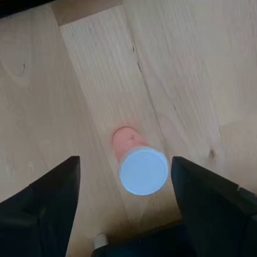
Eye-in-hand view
**Question:** Estimate the distance between the fingertips and the pink bottle near column 139, row 165.
**Answer:** 18 millimeters

